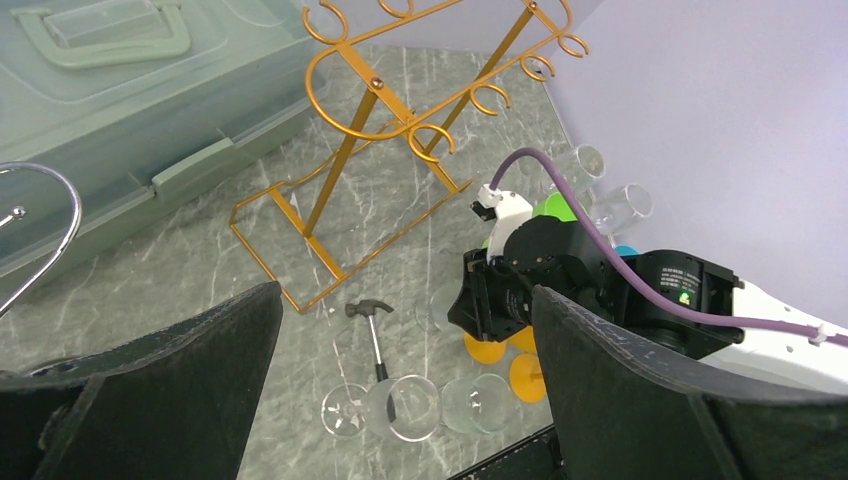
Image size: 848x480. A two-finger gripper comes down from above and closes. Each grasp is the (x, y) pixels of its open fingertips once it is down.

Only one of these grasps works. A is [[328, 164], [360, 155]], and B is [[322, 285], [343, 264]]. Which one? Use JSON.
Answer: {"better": "A", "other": "off_balance"}

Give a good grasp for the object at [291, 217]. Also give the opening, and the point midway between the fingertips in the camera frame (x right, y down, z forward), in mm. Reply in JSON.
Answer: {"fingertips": [[317, 167], [369, 153]], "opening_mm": 53, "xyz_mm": [-71, -74, 389]}

